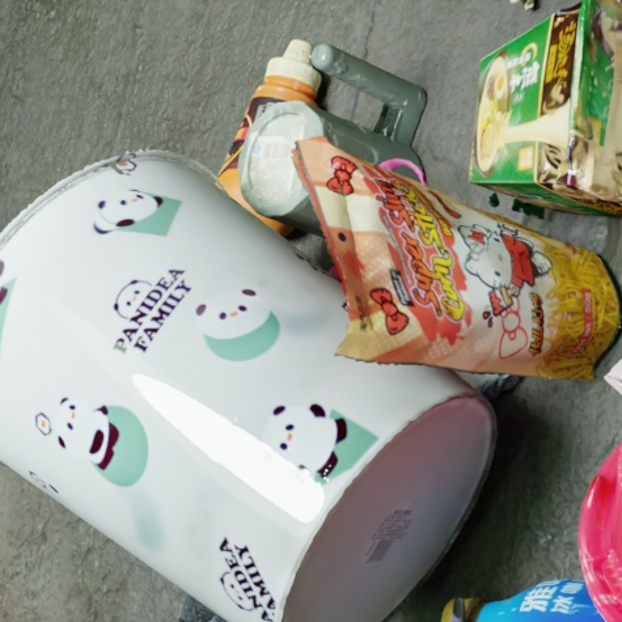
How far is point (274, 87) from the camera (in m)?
0.856
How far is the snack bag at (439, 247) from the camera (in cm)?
67.5
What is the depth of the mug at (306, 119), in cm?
81.5
